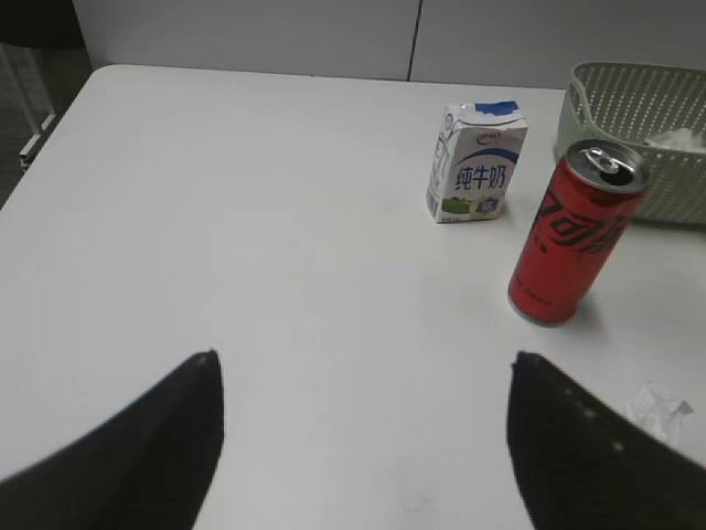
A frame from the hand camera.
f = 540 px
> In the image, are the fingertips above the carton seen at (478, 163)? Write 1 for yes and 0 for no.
0
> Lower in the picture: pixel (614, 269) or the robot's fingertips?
the robot's fingertips
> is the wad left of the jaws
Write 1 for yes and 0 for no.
0
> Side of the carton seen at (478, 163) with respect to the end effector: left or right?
right
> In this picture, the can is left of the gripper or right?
right
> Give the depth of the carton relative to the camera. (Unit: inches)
18.0 inches
